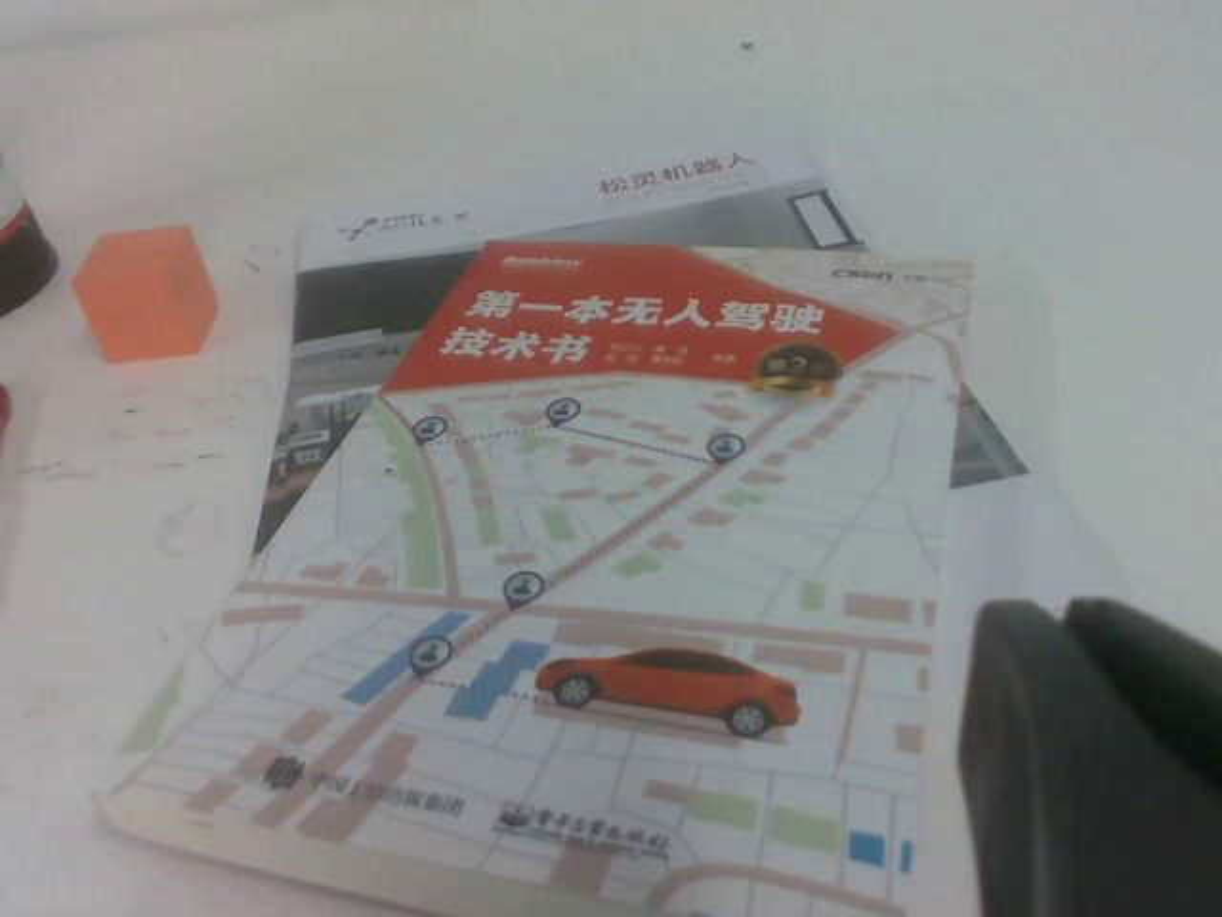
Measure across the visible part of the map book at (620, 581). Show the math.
True size ≈ 17.7 cm
Edge pixels: (265, 550), (939, 609)
Size in pixels = √((939 - 265)² + (609 - 550)²) = 677 px
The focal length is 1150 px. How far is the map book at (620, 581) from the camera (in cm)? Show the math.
Distance from the camera = focal length × true size / size in pixels = 1150 × 17.7 / 677 = 30.1 cm
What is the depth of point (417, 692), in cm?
27.5
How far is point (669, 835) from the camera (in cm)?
23.9
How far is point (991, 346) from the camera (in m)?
0.372
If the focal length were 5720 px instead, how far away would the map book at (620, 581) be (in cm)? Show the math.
Distance from the camera = focal length × true size / size in pixels = 5720 × 17.7 / 677 = 149.5 cm
